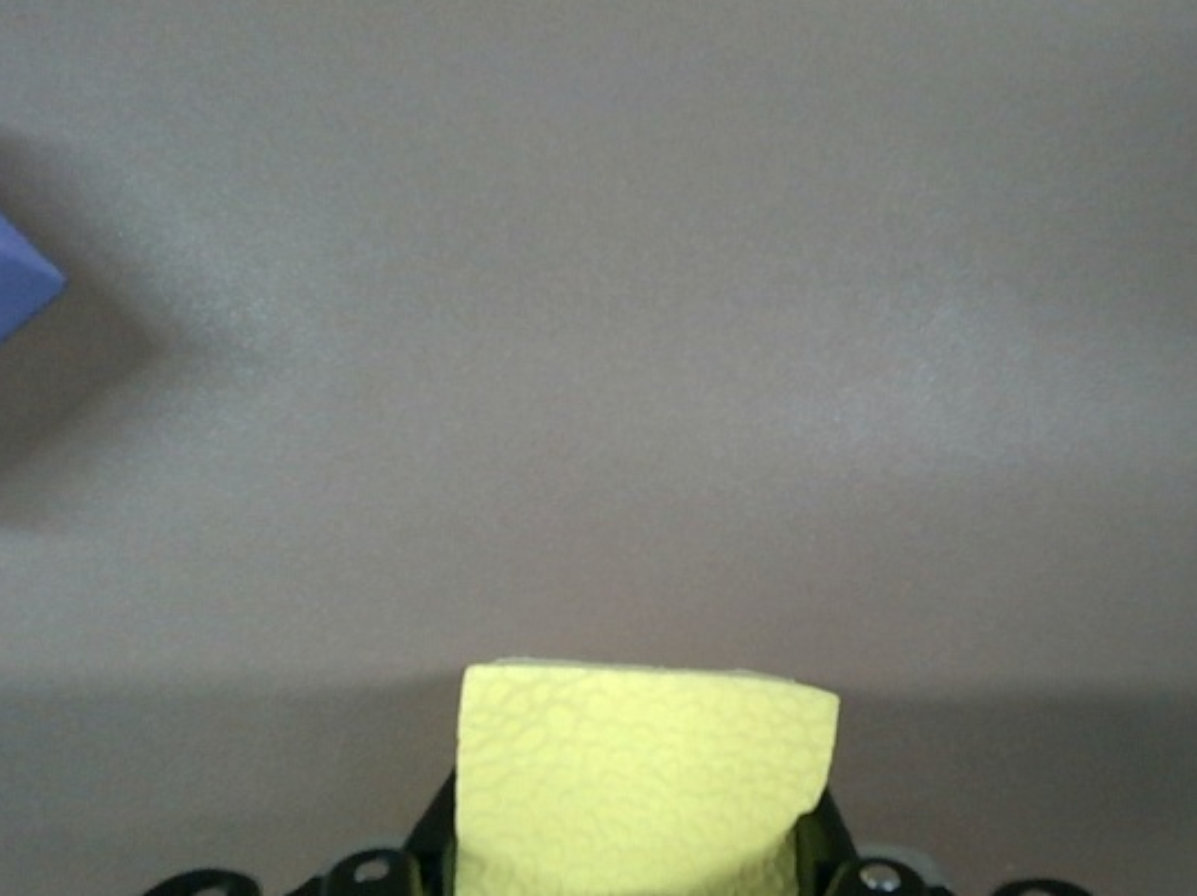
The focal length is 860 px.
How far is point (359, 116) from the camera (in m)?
0.186
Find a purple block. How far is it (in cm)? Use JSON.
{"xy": [21, 279], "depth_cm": 16.6}
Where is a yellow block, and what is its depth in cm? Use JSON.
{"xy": [631, 799], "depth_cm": 12.9}
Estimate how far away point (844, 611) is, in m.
0.192
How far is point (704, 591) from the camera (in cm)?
18.9
